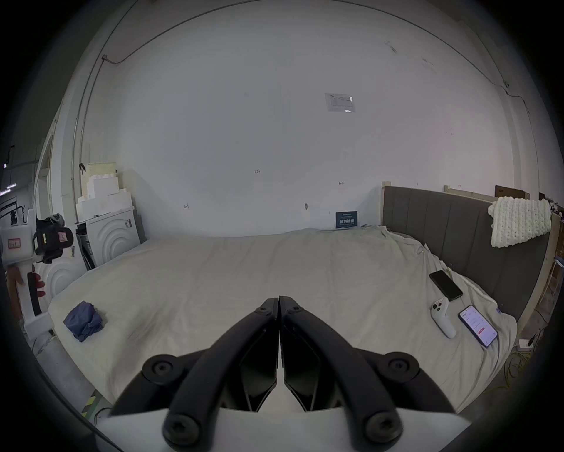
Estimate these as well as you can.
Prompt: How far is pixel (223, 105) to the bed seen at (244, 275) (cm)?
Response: 124.3

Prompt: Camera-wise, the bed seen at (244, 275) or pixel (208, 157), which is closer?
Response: bed seen at (244, 275)

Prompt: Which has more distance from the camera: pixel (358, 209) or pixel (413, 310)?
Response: pixel (358, 209)

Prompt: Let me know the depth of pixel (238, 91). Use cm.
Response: 99.5

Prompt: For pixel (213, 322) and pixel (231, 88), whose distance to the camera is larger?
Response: pixel (231, 88)

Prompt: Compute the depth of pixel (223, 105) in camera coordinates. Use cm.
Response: 103.1

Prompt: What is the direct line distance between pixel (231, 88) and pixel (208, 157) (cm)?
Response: 60.3

